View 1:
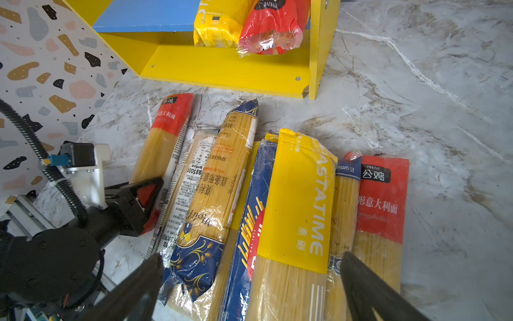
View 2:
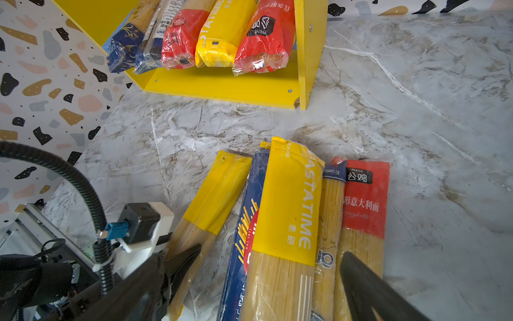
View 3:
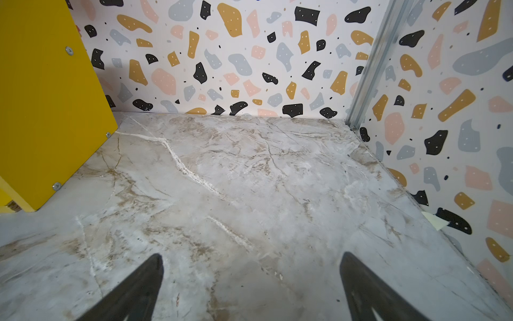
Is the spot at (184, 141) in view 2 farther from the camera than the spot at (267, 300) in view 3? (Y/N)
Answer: Y.
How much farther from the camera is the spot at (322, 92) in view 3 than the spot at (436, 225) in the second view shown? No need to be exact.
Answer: 22 centimeters.
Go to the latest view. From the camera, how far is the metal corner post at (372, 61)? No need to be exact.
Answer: 42 centimeters.
